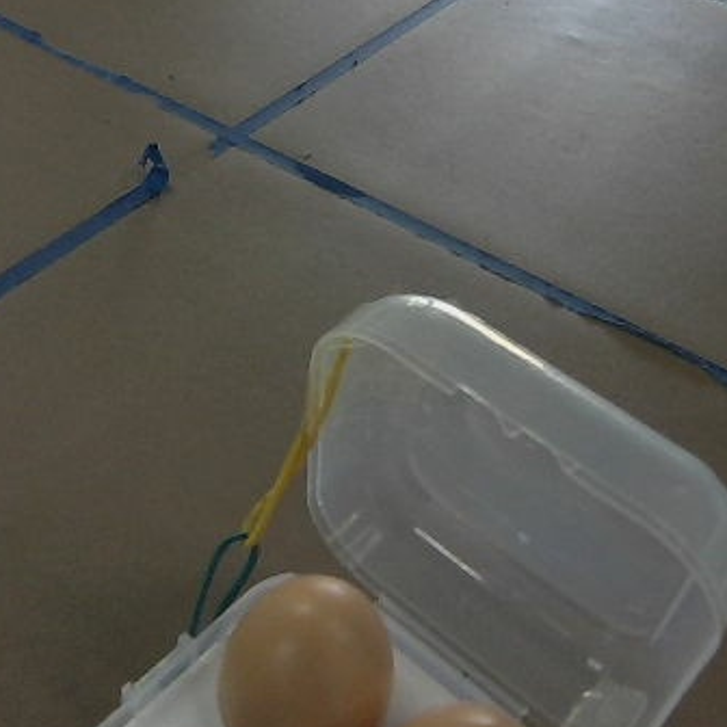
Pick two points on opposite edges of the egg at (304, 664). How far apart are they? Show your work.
True size ≈ 4.0 cm
Opposite edges: (221, 664), (392, 664)
Size in the image = 392 - 221 = 171 px
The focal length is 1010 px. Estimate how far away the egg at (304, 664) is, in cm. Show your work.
Depth = focal length × true size / size in the image = 1010 × 4.0 / 171 = 23.6 cm
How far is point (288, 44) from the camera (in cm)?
58.4
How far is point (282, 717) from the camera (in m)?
0.227
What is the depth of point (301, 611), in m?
0.237
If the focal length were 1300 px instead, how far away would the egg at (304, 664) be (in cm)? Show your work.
Depth = focal length × true size / size in the image = 1300 × 4.0 / 171 = 30.4 cm
